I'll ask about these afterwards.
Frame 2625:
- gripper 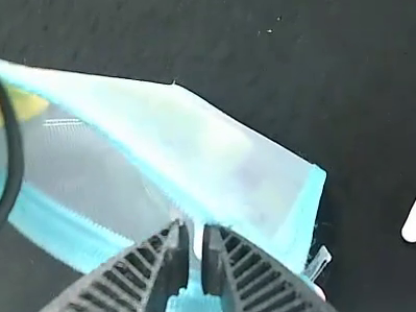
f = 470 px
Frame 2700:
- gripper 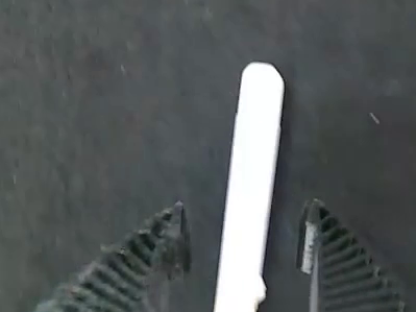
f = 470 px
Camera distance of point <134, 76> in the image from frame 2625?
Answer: roughly 34.4cm
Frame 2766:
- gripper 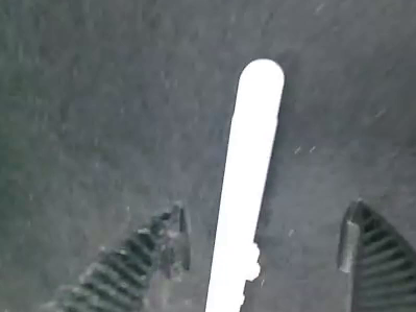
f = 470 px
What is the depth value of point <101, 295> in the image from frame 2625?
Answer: roughly 10.2cm
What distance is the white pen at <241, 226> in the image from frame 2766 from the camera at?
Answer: roughly 15.9cm
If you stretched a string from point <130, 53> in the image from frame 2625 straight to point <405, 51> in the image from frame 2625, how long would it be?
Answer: roughly 19.1cm
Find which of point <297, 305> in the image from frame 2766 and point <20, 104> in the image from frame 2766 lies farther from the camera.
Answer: point <297, 305> in the image from frame 2766
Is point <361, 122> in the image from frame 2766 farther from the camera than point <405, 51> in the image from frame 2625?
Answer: no
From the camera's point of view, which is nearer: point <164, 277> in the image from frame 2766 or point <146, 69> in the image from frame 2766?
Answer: point <164, 277> in the image from frame 2766
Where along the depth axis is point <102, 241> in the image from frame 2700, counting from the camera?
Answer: roughly 15.4cm
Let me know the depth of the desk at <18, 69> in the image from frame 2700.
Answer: roughly 15.0cm
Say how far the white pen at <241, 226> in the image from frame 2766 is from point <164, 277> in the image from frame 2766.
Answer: roughly 4.9cm
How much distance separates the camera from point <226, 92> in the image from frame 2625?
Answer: roughly 32.8cm
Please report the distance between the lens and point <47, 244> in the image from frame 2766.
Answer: roughly 17.3cm
